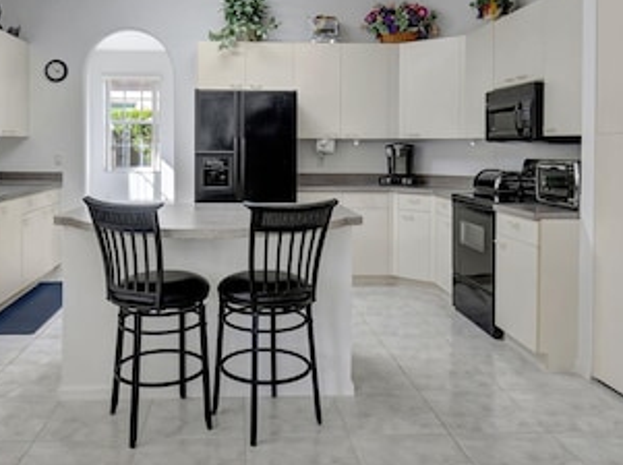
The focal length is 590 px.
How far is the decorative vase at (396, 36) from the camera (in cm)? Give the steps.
Edge pixels: (377, 39), (419, 35)
Real size ≈ 38.7 cm
Size in the image = sqrt((419 - 377)^2 + (39 - 35)^2) = 42 px
Distance = focal length * real size / size in the image = 590 * 38.7 / 42 = 543.6 cm
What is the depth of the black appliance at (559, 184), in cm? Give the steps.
Edge pixels: (556, 160), (556, 207)
Real size ≈ 28.6 cm
Size in the image = 207 - 160 = 47 px
Distance = focal length * real size / size in the image = 590 * 28.6 / 47 = 359.0 cm
